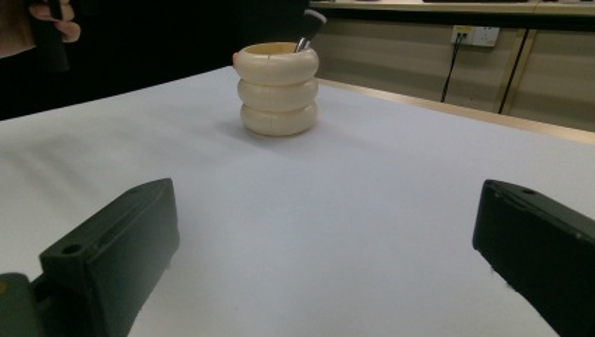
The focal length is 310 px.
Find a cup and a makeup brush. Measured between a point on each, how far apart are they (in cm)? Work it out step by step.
Cup: pixel (278, 84), depth ≈ 34.8 cm
Makeup brush: pixel (315, 20), depth ≈ 34.7 cm
Gap in the image plane ≈ 8.5 cm
Depth gap = 34.8 - 34.7 = 0.1 cm
Distance = √(gap in the image plane² + depth gap²) = √(8.5² + 0.1²) = 8.5 cm
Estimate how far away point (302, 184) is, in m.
0.295
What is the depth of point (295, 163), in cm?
33.0
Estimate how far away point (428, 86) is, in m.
1.477
